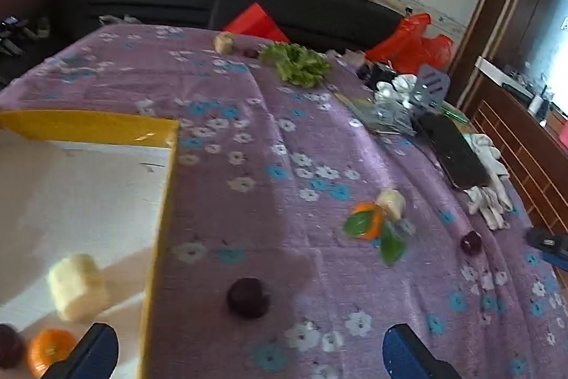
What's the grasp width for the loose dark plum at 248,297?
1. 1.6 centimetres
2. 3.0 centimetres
2
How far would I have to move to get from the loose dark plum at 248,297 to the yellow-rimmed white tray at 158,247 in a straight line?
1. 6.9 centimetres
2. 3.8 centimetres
1
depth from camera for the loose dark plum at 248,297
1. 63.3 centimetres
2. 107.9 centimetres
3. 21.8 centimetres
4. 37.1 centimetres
3
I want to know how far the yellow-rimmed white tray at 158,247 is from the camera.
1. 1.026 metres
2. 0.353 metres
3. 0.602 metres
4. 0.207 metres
4
